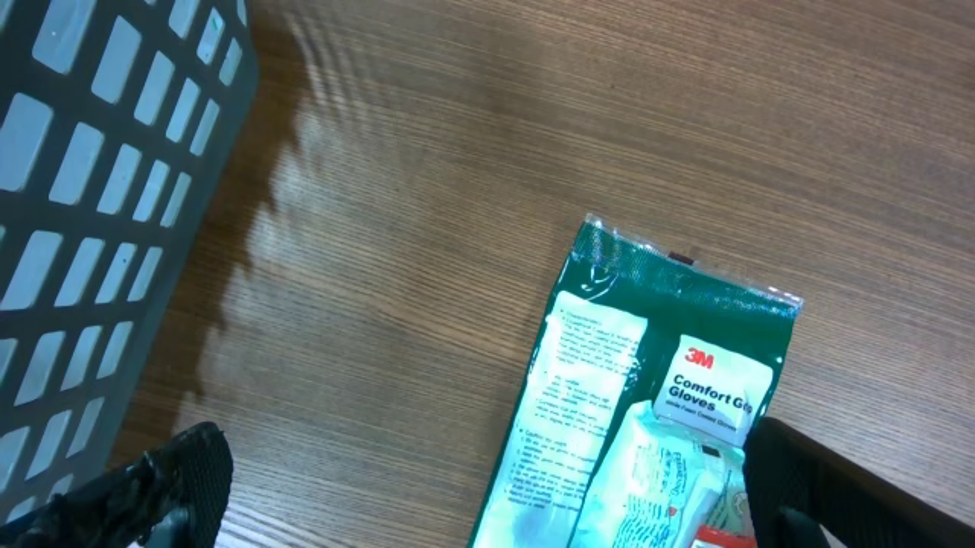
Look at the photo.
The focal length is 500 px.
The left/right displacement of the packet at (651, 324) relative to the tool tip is 9.0 cm to the right.
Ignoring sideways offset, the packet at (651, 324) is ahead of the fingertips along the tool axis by 16.3 cm.
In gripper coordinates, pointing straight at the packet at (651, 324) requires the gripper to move down.
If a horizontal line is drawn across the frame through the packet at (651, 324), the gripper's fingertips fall below it.
